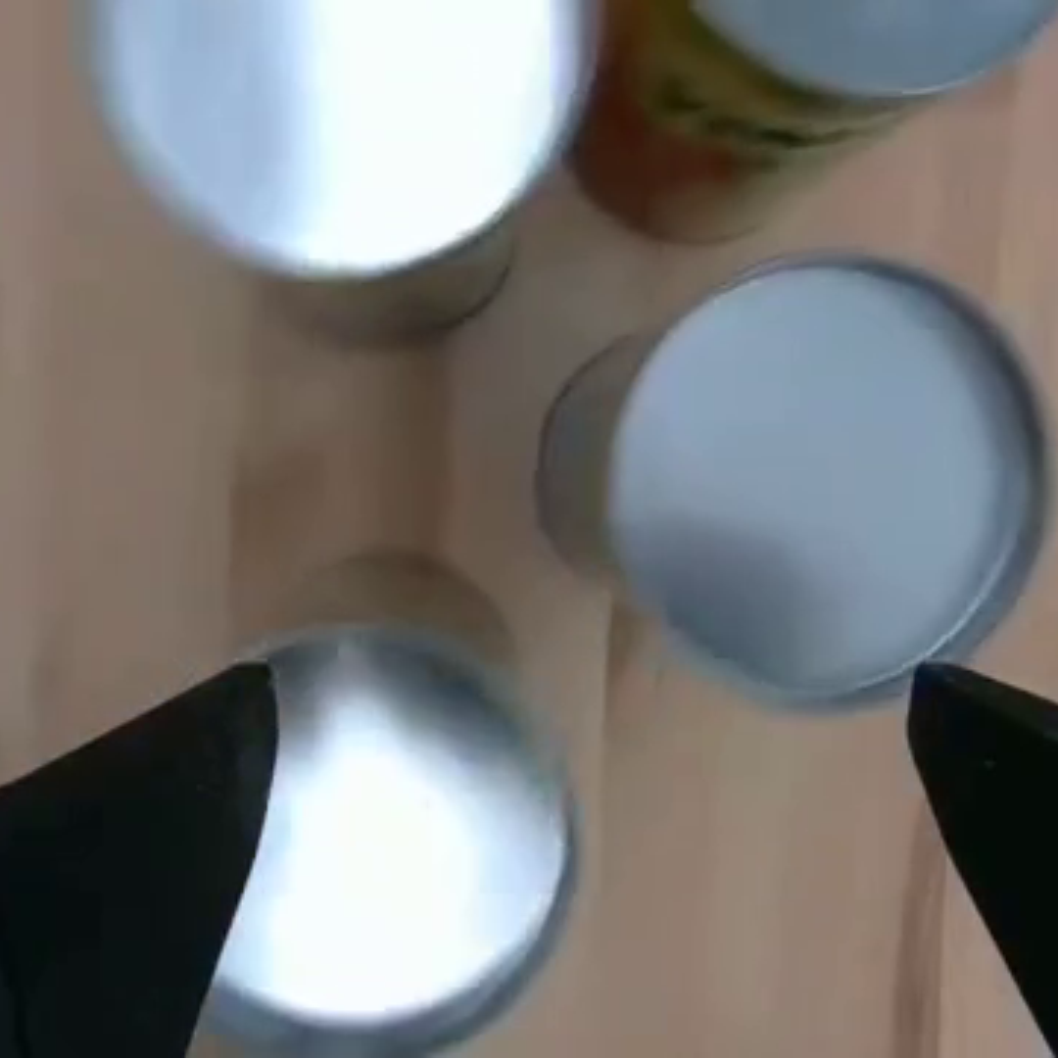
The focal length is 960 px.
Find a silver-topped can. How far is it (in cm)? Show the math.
Location: (339, 127)
Opposite edges: (136, 168), (545, 168)
Apparent size = 545 - 136 = 409 px
True size: about 5.5 cm
Distance = focal length * true size / apparent size = 960 * 5.5 / 409 = 12.9 cm
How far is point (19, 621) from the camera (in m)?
0.23
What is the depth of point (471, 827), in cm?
14.0
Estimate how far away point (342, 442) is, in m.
0.23
